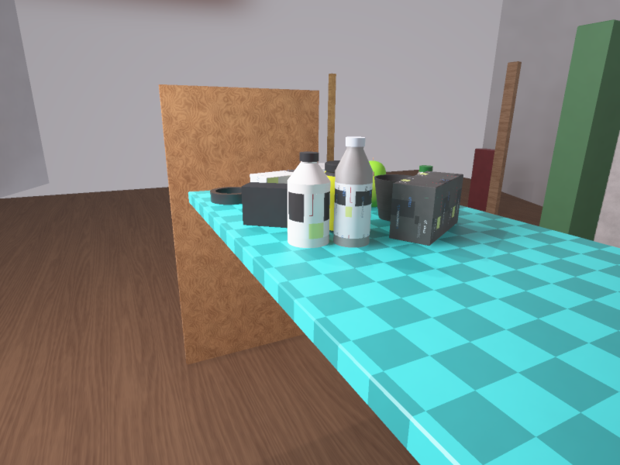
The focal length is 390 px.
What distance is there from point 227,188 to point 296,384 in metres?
0.824

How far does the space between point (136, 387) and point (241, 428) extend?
0.454m

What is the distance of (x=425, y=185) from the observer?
611mm

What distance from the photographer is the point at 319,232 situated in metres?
0.606

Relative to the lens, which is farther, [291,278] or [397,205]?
[397,205]

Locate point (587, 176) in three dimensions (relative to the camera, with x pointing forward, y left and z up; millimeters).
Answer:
(1691, -1211, 246)

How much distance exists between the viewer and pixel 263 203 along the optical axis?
2.323ft

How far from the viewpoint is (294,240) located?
2.016 feet

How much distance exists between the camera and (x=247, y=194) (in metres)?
0.710

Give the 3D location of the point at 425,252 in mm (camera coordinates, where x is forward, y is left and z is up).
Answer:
(596, -177, -30)

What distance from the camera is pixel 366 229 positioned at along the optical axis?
61.2 centimetres

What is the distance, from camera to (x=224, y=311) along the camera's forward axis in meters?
1.533

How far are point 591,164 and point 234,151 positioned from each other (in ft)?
5.005

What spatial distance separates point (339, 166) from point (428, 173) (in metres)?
0.232

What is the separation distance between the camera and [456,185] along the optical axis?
2.290 ft

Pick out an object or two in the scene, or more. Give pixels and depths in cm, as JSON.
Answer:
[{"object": "box", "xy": [425, 206], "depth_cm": 61.2}, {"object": "bottle", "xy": [353, 196], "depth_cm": 58.8}]

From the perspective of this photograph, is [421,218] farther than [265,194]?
No

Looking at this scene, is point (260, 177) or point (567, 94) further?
point (567, 94)
